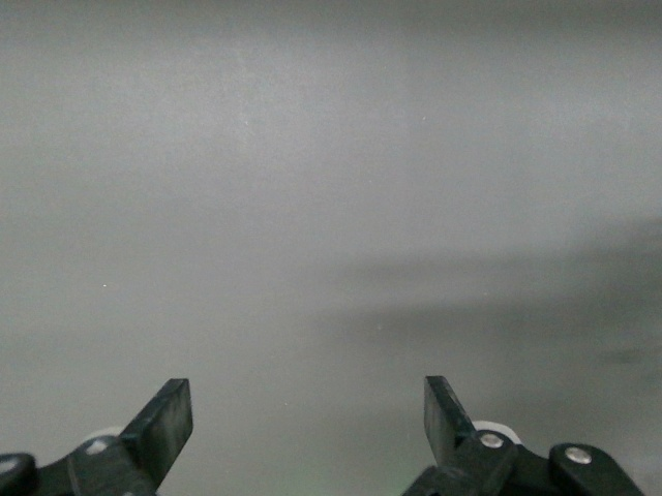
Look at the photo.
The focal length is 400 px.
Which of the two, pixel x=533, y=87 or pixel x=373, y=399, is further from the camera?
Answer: Pixel x=373, y=399
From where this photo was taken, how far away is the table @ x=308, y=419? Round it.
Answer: Roughly 60 centimetres
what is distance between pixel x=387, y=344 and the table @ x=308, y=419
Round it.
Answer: Roughly 17 centimetres
